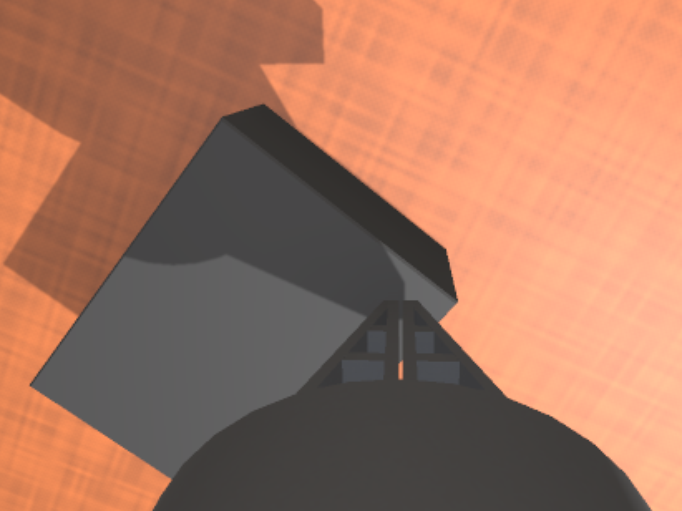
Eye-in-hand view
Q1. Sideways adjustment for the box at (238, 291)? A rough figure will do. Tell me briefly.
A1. 2 inches to the left, approximately.

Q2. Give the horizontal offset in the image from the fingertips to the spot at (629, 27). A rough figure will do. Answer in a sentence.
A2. That's 3 inches to the right.

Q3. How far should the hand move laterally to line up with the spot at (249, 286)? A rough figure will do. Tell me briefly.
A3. 2 inches to the left or so.

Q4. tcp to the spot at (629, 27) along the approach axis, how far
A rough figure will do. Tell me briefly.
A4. 2 inches or so.

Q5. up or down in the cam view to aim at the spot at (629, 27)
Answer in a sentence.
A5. Move the hand up.

